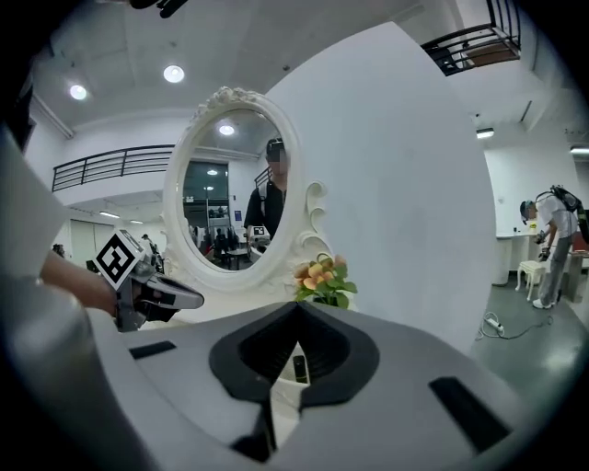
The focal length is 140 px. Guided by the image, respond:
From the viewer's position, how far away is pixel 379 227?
39.6cm

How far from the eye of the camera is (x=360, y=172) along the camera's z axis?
38.7 cm

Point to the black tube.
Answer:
(301,369)

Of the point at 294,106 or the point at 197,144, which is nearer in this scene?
the point at 294,106

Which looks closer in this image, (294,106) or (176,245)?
(294,106)

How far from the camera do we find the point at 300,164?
325mm

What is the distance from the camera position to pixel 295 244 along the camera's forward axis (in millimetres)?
342

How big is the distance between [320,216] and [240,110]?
0.478m

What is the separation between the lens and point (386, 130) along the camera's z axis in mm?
347

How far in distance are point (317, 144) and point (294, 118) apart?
10.1 centimetres

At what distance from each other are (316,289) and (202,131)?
0.671 meters

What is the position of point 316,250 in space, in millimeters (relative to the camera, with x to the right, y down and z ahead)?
(46, 40, 342)

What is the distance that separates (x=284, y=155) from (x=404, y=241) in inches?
17.44

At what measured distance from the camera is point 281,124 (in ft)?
1.065

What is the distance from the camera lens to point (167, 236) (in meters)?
0.415

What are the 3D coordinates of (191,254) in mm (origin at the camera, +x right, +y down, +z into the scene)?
(-373, 70, 421)

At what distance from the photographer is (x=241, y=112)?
388 millimetres
